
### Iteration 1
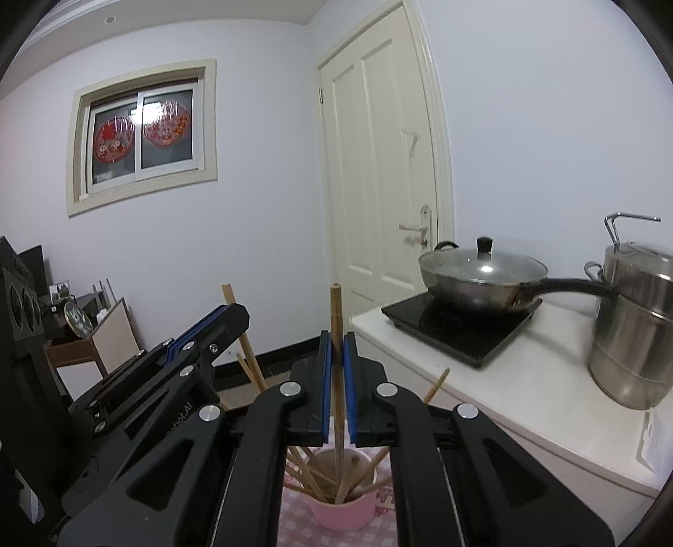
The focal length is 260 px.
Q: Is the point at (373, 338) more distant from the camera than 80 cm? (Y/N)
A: N

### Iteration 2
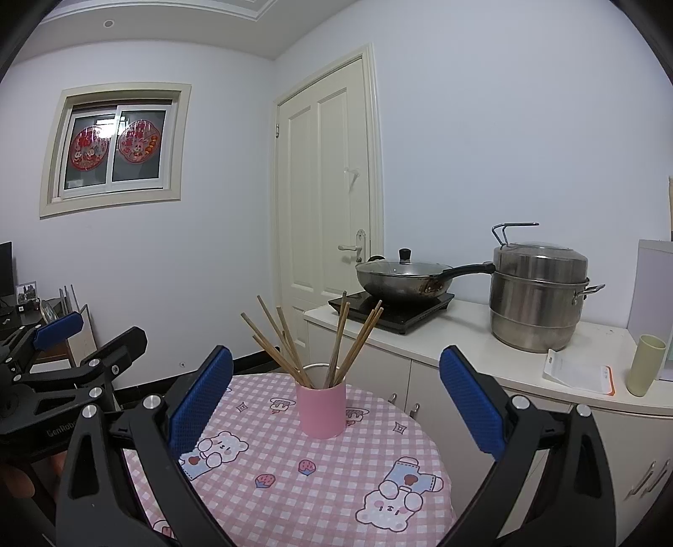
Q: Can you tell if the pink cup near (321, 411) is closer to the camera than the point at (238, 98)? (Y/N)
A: Y
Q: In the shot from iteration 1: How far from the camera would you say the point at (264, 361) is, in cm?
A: 171
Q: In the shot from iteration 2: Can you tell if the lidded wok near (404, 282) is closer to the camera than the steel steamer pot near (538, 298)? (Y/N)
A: N
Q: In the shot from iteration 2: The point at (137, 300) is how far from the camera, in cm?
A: 128
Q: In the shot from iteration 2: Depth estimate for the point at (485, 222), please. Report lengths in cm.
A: 82
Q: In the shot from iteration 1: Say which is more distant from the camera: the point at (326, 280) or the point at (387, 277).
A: point at (326, 280)
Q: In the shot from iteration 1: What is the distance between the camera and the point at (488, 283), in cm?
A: 41
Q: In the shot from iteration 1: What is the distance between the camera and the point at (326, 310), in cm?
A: 187
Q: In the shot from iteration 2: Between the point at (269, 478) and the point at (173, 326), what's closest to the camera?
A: point at (269, 478)
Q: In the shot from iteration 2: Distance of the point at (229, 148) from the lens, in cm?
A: 157
